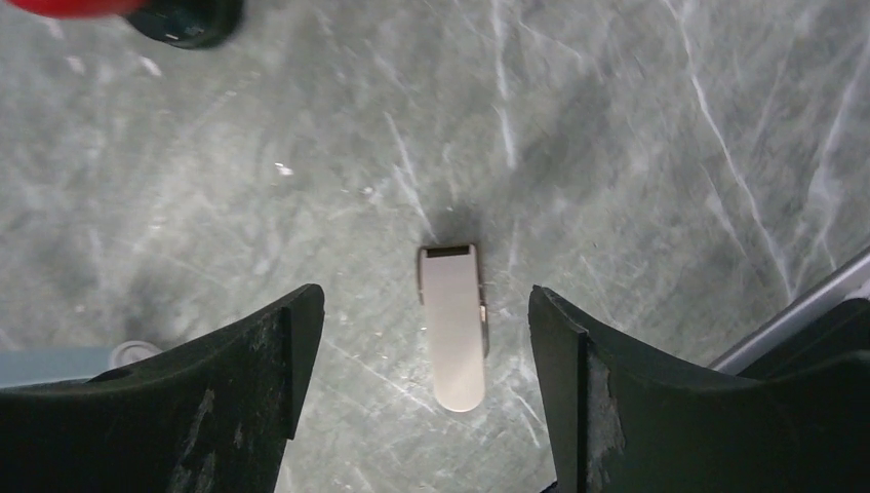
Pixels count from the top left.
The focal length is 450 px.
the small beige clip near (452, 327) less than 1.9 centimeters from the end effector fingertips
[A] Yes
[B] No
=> [B] No
